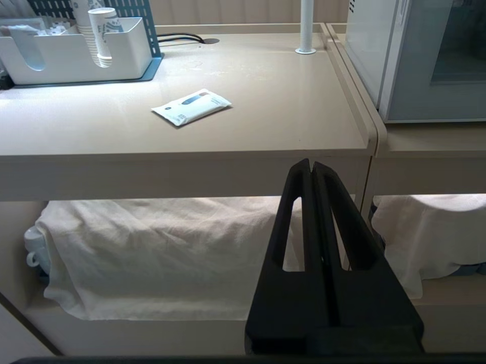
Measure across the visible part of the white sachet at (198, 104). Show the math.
True size ≈ 12.0 cm
Opposite edges: (164, 118), (221, 96)
Size in the image = sqrt((221 - 164)^2 + (118 - 96)^2) = 61 px
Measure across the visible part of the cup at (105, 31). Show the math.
True size ≈ 5.7 cm
Opposite edges: (94, 34), (122, 28)
Size in the image = sqrt((122 - 94)^2 + (34 - 28)^2) = 29 px
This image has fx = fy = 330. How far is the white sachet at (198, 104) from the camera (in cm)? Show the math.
Distance = focal length * true size / size in the image = 330 * 12.0 / 61 = 64.9 cm
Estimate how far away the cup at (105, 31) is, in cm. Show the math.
Distance = focal length * true size / size in the image = 330 * 5.7 / 29 = 64.9 cm
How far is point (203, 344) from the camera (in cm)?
95.5
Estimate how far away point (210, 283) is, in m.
0.868
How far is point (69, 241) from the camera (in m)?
0.837
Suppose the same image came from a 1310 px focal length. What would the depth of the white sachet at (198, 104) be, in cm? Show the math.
Distance = focal length * true size / size in the image = 1310 * 12.0 / 61 = 257.7 cm
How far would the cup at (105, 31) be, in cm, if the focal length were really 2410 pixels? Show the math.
Distance = focal length * true size / size in the image = 2410 * 5.7 / 29 = 473.7 cm
